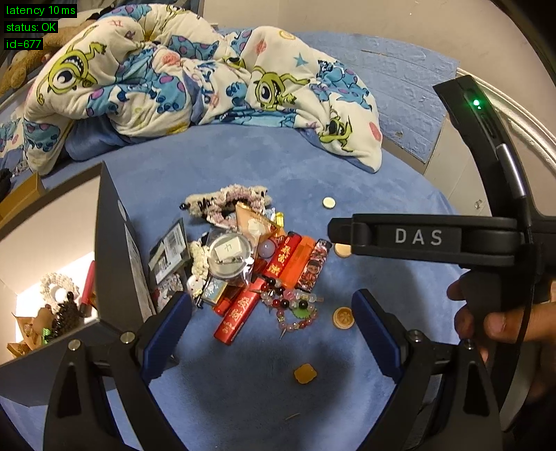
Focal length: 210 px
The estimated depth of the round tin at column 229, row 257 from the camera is 22 cm.
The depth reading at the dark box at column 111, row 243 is 13 cm.
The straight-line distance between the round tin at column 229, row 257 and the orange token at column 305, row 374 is 14 cm.
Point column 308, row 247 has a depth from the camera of 26 cm.
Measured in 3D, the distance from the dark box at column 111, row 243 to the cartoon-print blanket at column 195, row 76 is 59 cm.
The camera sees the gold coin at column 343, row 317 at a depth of 20 cm.
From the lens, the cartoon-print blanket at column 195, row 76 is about 48 cm away.
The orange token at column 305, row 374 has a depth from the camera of 17 cm.
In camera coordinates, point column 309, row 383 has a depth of 16 cm.
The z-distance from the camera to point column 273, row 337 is 19 cm.
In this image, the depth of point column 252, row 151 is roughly 45 cm.
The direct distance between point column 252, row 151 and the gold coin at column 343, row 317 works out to 38 cm.
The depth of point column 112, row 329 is 8 cm.
